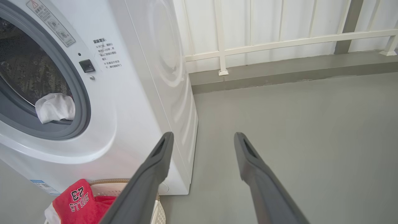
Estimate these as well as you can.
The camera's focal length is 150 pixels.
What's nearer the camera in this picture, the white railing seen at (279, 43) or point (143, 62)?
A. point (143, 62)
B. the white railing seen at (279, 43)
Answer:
A
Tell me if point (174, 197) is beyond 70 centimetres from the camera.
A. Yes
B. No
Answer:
B
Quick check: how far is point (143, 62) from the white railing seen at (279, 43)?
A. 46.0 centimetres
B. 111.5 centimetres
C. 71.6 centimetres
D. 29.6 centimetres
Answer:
B
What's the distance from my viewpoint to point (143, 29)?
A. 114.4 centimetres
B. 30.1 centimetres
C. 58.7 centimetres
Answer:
B
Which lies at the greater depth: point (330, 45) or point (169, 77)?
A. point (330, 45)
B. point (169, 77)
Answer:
A
